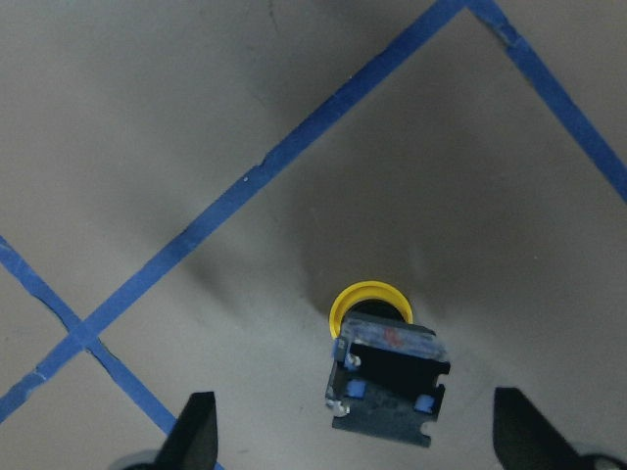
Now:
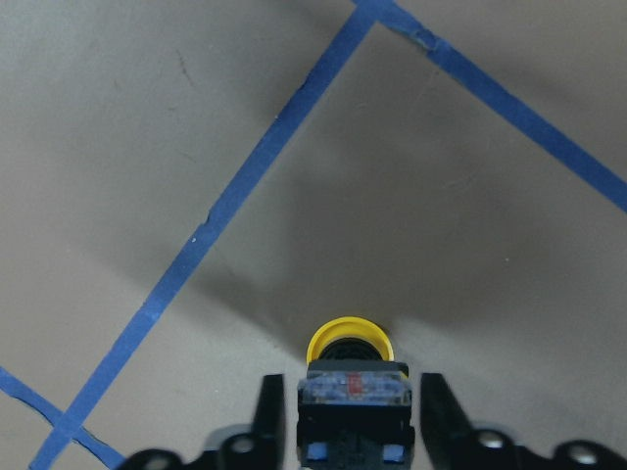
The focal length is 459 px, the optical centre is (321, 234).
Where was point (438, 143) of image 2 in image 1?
[497, 135]
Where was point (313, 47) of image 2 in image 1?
[400, 18]
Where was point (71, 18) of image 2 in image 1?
out of view
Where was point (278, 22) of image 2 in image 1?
out of view
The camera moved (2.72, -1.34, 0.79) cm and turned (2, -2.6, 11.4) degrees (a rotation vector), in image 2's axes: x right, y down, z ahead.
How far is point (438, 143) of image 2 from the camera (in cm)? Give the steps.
Match in image 1: (497, 135)
Lens distortion: small
With the camera's turn undone = (497, 135) rotated by (-2, 2.6, -11.4) degrees = (498, 115)
Disparity in x = 498 - 438 = 60 px
Pixels from centre = 498 - 321 = 177 px
Depth = (focal length · move right - pixels from centre · move ahead) / disparity = (459 · 2.72 - 177 · 0.79) / 60 = (1248.48 - 139.83) / 60 = 1108.65 / 60 = 18.5 cm
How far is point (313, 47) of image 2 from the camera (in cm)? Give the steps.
Match in image 1: (400, 18)
Lens distortion: small
With the camera's turn undone = (400, 18) rotated by (-2, 2.6, -11.4) degrees = (378, 23)
Disparity in x = 378 - 313 = 65 px
Pixels from centre = 378 - 321 = 57 px
Depth = (focal length · move right - pixels from centre · move ahead) / disparity = (459 · 2.72 - 57 · 0.79) / 65 = (1248.48 - 45.03) / 65 = 1203.45 / 65 = 18.5 cm
